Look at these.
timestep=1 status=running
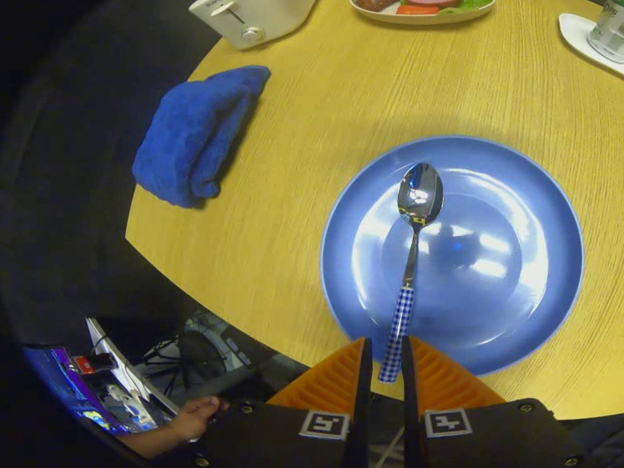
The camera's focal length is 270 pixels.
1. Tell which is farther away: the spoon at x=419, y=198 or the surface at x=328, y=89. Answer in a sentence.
Looking at the spoon at x=419, y=198 and the surface at x=328, y=89, the one further back is the surface at x=328, y=89.
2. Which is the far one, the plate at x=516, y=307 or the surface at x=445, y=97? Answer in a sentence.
From the camera's viewpoint, the farther of the plate at x=516, y=307 and the surface at x=445, y=97 is the surface at x=445, y=97.
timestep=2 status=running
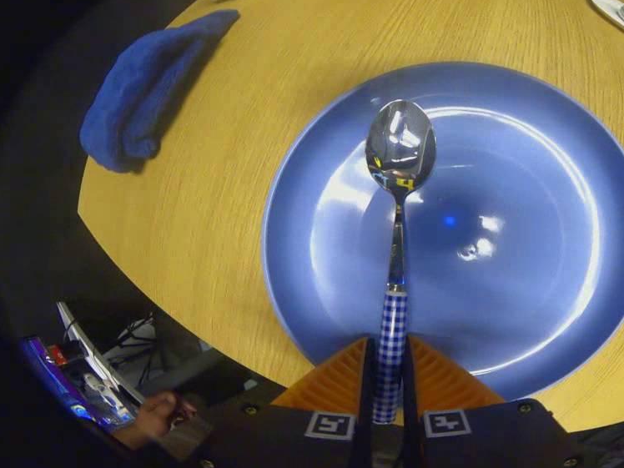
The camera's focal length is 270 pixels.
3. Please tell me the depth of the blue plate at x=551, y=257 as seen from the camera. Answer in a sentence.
The distance from the camera to the blue plate at x=551, y=257 is 0.103 metres.
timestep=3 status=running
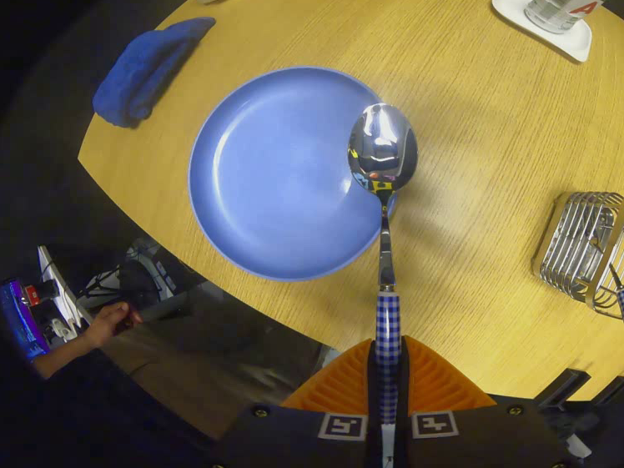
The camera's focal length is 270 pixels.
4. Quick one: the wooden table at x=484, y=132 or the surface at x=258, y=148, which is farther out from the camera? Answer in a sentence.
In terms of distance to the camera, between the surface at x=258, y=148 and the wooden table at x=484, y=132 the larger belongs to the surface at x=258, y=148.
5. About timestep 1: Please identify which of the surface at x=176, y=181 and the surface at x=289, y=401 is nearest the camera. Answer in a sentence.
Of the surface at x=176, y=181 and the surface at x=289, y=401, the shallower in depth is the surface at x=289, y=401.
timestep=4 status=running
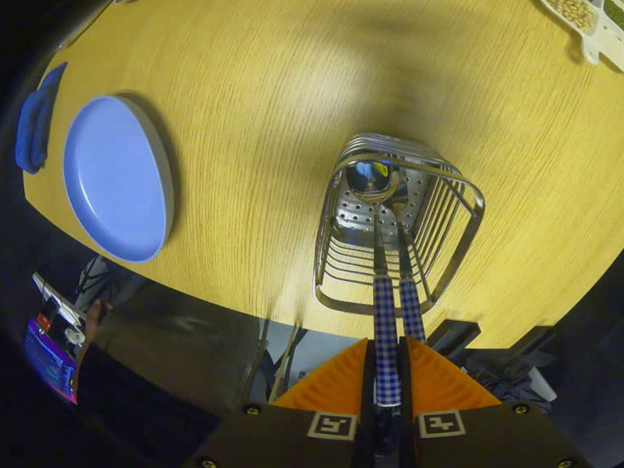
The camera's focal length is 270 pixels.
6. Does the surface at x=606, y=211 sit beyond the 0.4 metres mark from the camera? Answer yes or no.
no
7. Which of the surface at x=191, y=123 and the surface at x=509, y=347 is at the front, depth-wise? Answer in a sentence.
Of the surface at x=509, y=347 and the surface at x=191, y=123, the one nearer the lens is the surface at x=191, y=123.
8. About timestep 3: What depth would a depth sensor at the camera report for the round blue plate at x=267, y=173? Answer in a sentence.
The round blue plate at x=267, y=173 is at a depth of 0.255 metres.
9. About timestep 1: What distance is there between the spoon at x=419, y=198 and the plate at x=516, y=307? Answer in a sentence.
The spoon at x=419, y=198 and the plate at x=516, y=307 sit about 0.126 metres from each other.
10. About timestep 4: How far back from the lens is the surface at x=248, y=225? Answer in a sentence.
The camera depth at the surface at x=248, y=225 is 0.264 metres.
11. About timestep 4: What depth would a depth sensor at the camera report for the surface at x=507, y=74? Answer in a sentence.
The camera depth at the surface at x=507, y=74 is 0.139 metres.
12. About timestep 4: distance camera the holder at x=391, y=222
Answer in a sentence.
Seen from the camera, the holder at x=391, y=222 lies at a depth of 0.222 metres.
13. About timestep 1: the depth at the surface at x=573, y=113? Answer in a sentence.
Along the camera's viewing axis, the surface at x=573, y=113 is 0.141 metres out.
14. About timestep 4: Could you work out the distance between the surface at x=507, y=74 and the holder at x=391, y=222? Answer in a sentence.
A straight line from the surface at x=507, y=74 to the holder at x=391, y=222 would be 0.178 metres long.
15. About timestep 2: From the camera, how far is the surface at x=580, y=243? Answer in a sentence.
The surface at x=580, y=243 has a depth from the camera of 0.093 metres.
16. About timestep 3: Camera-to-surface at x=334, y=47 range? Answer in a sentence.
Relative to the camera, the surface at x=334, y=47 sits at a depth of 0.224 metres.
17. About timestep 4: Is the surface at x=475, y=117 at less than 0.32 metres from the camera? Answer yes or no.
yes
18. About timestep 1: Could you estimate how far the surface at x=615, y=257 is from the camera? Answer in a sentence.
The surface at x=615, y=257 has a depth from the camera of 0.120 metres.
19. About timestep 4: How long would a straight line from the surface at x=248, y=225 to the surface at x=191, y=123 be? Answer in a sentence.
The surface at x=248, y=225 and the surface at x=191, y=123 are 0.125 metres apart.
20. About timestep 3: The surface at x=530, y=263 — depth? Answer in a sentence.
The camera is separated from the surface at x=530, y=263 by 0.195 metres.
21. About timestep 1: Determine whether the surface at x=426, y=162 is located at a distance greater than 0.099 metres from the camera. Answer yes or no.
yes
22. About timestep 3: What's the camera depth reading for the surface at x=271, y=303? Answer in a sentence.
Seen from the camera, the surface at x=271, y=303 lies at a depth of 0.284 metres.
